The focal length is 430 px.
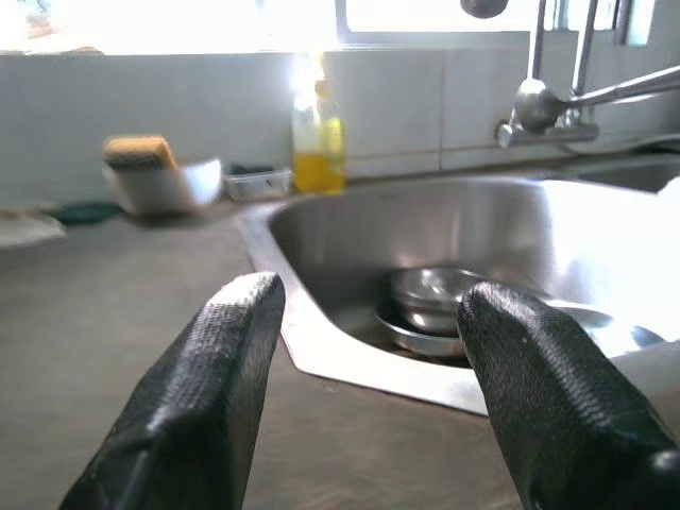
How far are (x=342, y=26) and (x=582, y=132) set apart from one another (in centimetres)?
40.2

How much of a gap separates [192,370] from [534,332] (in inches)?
2.19

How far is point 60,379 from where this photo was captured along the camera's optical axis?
0.204 meters

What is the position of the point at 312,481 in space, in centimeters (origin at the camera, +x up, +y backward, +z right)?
(-7.3, -13.9, -1.0)

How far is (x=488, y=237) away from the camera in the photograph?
66.3cm

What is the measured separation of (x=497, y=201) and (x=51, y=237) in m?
0.575

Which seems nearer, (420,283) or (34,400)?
(34,400)

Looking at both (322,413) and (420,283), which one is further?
(420,283)

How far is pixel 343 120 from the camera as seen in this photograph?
65.0 centimetres

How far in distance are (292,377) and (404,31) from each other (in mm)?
685

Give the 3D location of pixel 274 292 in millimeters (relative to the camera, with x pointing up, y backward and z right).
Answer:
(-8, -94, -15)

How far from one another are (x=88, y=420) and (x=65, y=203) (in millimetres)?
476

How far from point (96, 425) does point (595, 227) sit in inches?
23.06

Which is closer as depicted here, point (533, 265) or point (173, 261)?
point (173, 261)

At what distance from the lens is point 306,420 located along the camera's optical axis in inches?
6.54

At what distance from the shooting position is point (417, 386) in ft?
0.588

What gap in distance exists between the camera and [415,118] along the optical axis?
68.5 centimetres

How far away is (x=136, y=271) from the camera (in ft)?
1.122

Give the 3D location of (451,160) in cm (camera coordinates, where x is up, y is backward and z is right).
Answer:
(15.9, -72.4, 18.1)

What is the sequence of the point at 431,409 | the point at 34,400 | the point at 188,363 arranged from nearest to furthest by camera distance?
1. the point at 188,363
2. the point at 431,409
3. the point at 34,400

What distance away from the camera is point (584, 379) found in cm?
6.2

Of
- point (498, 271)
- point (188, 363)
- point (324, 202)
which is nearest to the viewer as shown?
point (188, 363)

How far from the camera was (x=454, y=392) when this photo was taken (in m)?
0.174
